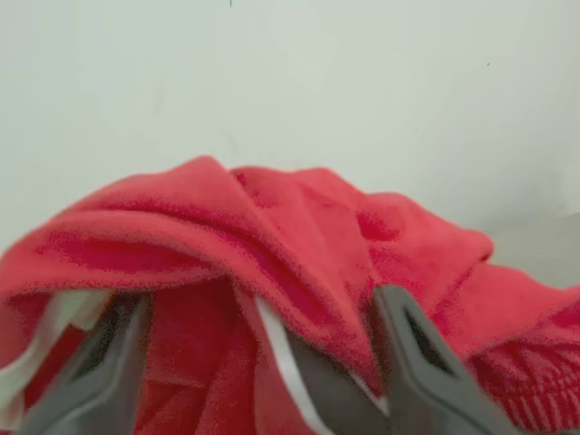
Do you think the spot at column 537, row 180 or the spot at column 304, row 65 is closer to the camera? It's the spot at column 304, row 65.
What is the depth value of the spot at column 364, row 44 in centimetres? It's roughly 84.0 centimetres from the lens.
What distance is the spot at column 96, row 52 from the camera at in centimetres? 59.6 centimetres from the camera.
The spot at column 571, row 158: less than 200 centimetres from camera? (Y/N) Y.
